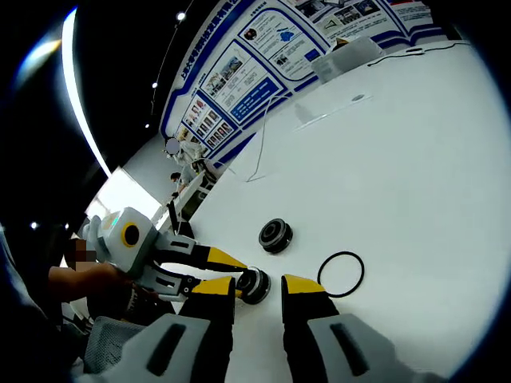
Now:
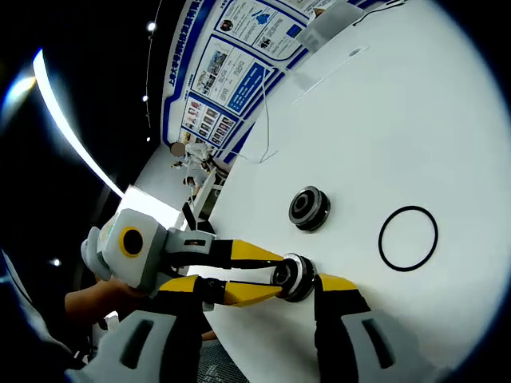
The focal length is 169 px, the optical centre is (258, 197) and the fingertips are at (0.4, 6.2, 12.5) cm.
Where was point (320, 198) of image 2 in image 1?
[285, 229]
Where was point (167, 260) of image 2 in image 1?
[153, 254]
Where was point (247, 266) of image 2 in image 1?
[218, 269]
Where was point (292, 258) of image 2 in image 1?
[254, 270]
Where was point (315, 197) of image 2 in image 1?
[281, 228]
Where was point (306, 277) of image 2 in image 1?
[261, 287]
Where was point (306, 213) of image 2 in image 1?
[271, 239]
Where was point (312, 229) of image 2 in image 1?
[274, 252]
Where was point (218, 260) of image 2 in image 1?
[196, 261]
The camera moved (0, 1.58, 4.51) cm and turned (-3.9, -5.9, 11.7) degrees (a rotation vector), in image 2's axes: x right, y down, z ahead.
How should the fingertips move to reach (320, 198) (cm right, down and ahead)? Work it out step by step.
In image 1: (285, 229)
Lens distortion: too large to triangulate
Estimated depth ≈ 14.7 cm
Right of the camera ≈ 5.6 cm
Down from the camera ≈ 0.0 cm
Offset = (right, down, depth) - fingertips = (5.6, 0.0, 14.7) - (0.4, 6.2, 12.5) = (5.2, -6.2, 2.2) cm
Would the fingertips close on that exact spot? no
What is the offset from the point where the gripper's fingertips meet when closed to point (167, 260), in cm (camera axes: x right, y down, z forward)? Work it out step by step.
In image 1: (153, 254)
Lens distortion: too large to triangulate
Estimated depth ≈ 15.0 cm
Right of the camera ≈ -9.6 cm
Down from the camera ≈ 6.6 cm
Offset = (right, down, depth) - fingertips = (-9.6, 6.6, 15.0) - (0.4, 6.2, 12.5) = (-10.0, 0.4, 2.5) cm
Would the fingertips close on that exact spot? no
